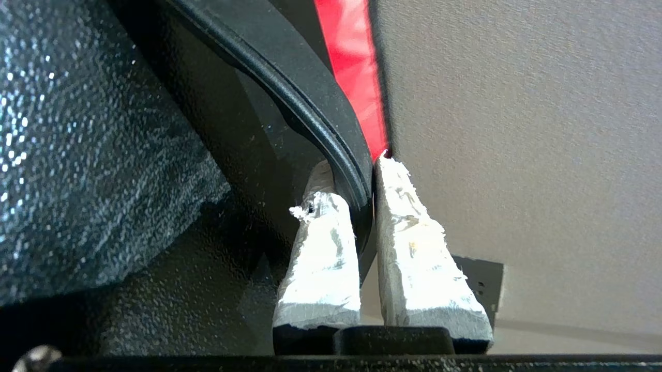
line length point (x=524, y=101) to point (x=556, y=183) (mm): 90
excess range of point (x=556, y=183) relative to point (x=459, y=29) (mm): 54
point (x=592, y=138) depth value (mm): 269
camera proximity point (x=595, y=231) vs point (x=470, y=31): point (x=470, y=31)
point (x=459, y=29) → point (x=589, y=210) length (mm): 212
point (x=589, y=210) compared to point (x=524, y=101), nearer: point (x=524, y=101)
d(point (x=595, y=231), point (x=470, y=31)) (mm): 233
